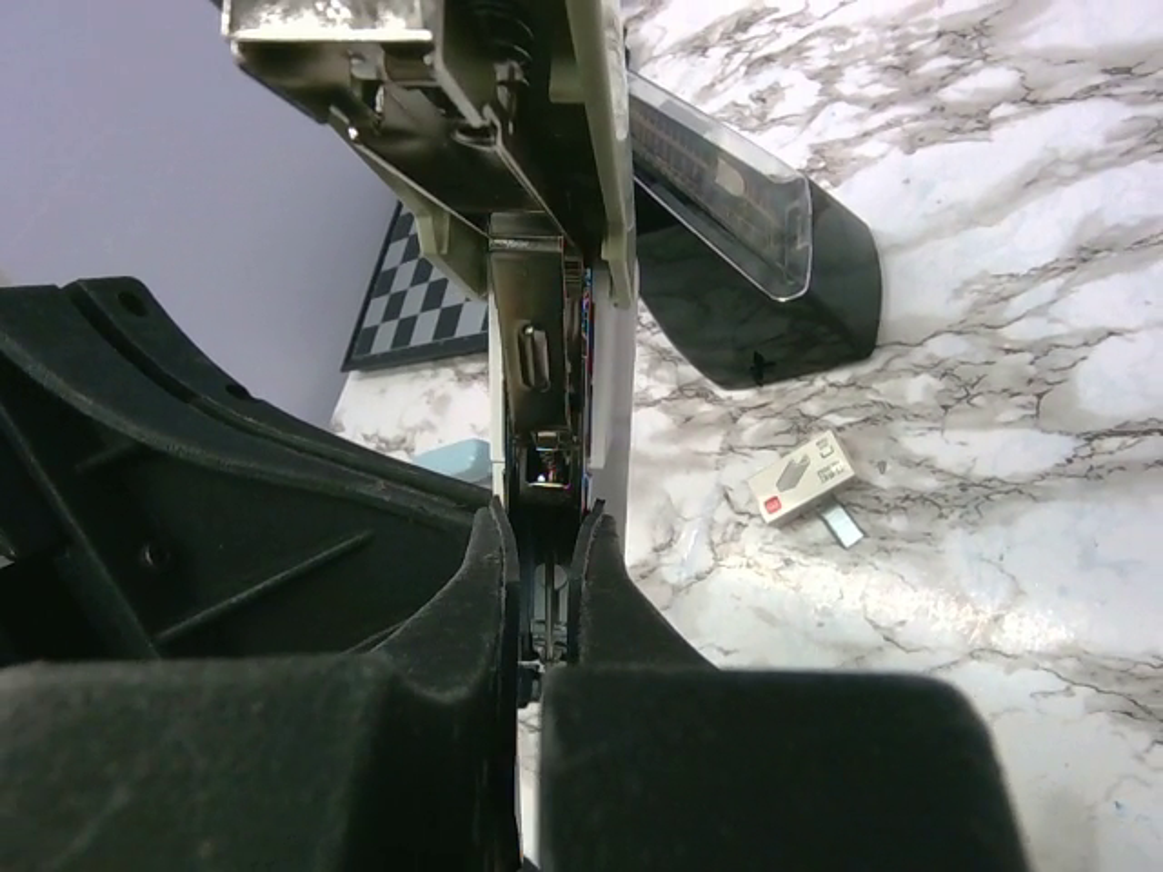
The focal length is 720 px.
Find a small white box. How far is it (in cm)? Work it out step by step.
Pixel: (818, 467)
Opposite edges: (758, 504), (843, 451)
Apparent span = √((843 - 758)² + (504 - 451)²) = 100 px
True span ≈ 5.3 cm
Depth = focal length × true span / apparent span = 720 × 5.3 / 100 = 38.2 cm
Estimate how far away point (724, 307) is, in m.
0.377
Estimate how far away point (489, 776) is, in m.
0.055
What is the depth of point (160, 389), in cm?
15.2
